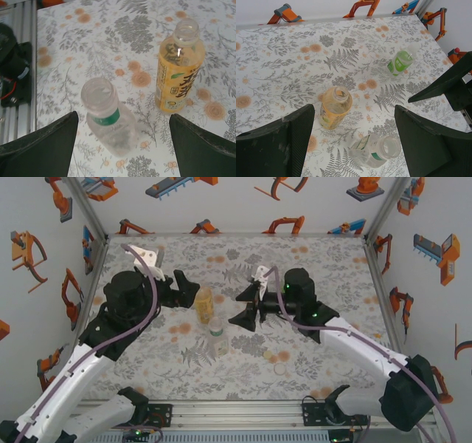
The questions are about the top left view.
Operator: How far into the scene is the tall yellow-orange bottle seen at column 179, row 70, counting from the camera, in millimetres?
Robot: 243 millimetres from the camera.
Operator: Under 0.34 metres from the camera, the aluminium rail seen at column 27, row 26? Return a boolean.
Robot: False
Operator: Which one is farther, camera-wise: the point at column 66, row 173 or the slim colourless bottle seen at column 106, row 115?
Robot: The slim colourless bottle seen at column 106, row 115 is deeper.
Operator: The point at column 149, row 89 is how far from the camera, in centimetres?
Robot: Roughly 41.8 centimetres from the viewpoint.
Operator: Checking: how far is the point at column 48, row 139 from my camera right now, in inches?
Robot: About 3.7 inches from the camera.
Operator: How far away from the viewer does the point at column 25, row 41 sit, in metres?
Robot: About 0.557 metres.
